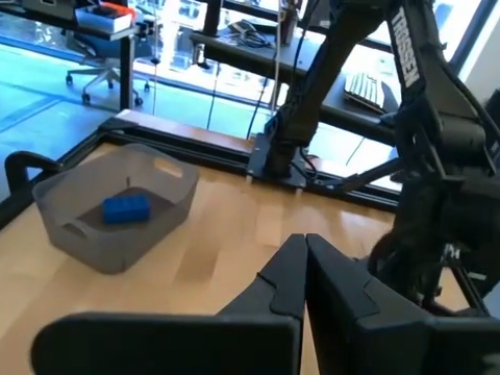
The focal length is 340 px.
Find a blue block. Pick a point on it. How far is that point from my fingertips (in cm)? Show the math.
Where the fingertips would meet: at (305, 249), depth ≈ 11.0 cm
Blue block: at (123, 208), depth ≈ 52.2 cm
Forward = object depth - fingertip depth = 52.2 - 11.0 = 41.2 cm
Right of the fingertips ≈ -24.4 cm
Down from the fingertips ≈ 0.9 cm
Straight-line distance = √(forward² + right² + down²) = √(41.2² + (-24.4)² + 0.9²) = 47.9 cm
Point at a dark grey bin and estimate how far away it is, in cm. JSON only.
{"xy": [135, 170], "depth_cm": 60.0}
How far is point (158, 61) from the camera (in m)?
3.367
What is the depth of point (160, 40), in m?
3.247
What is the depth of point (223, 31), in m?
1.201
